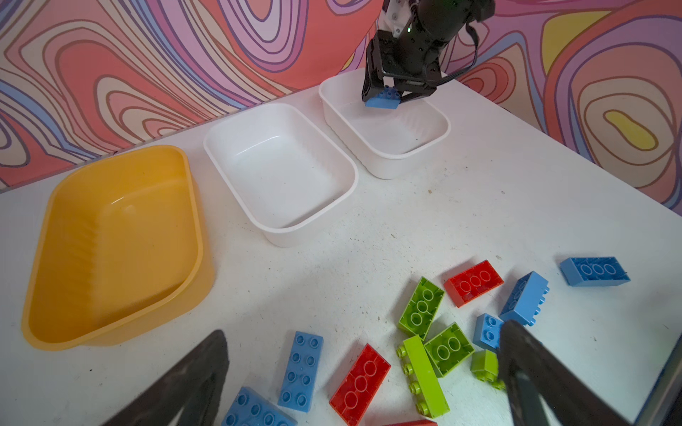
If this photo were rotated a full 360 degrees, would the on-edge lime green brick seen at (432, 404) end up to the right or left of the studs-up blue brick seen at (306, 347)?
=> right
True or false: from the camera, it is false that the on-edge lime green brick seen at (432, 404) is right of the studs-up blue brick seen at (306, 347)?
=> false
